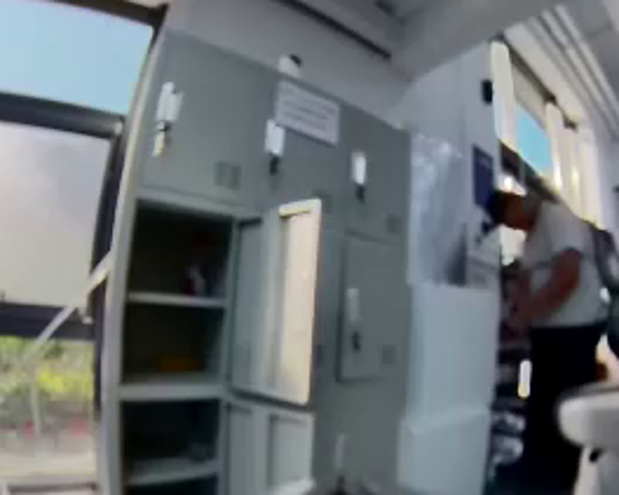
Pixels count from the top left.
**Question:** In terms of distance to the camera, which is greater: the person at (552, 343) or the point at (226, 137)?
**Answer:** the person at (552, 343)

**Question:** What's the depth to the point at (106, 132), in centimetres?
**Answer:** 140.6 centimetres

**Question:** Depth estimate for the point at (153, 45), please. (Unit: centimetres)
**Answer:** 157.3 centimetres

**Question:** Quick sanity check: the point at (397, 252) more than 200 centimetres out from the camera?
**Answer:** no

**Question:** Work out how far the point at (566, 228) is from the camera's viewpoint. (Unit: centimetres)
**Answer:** 148.9 centimetres

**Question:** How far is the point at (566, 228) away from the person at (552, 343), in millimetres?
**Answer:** 582 millimetres

